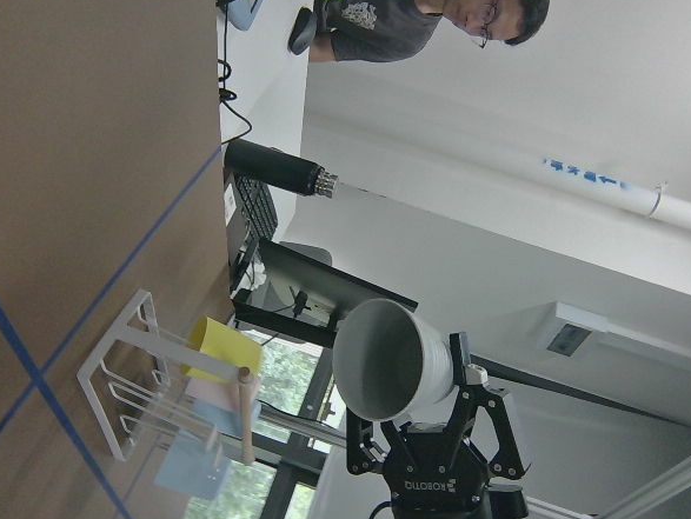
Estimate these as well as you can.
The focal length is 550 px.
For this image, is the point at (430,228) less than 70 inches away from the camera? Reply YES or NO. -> NO
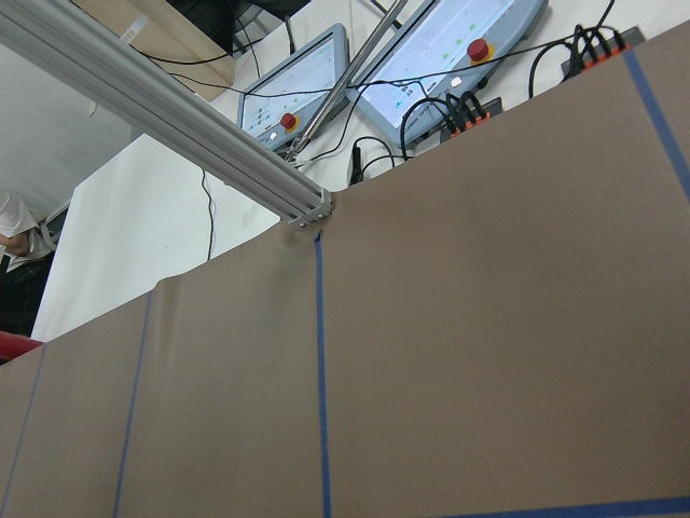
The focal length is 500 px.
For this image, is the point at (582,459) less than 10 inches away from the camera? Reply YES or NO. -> NO
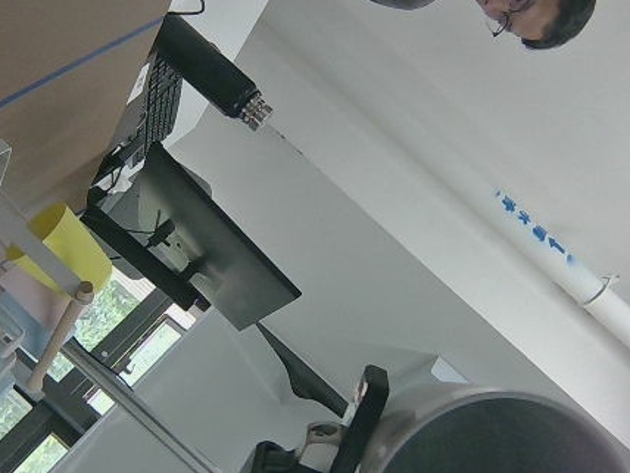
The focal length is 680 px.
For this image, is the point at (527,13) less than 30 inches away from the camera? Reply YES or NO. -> NO
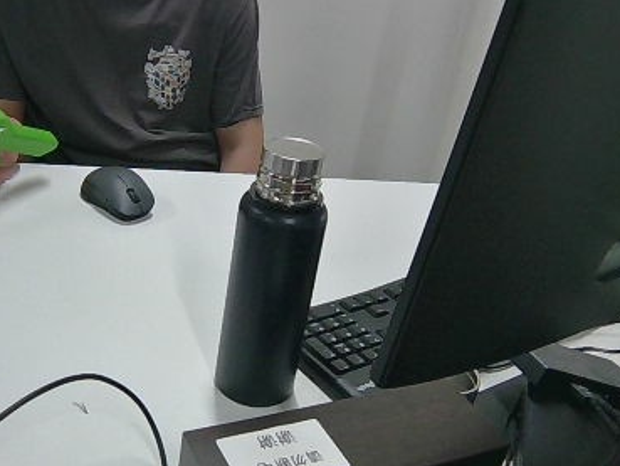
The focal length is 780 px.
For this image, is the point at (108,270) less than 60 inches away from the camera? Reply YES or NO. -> YES
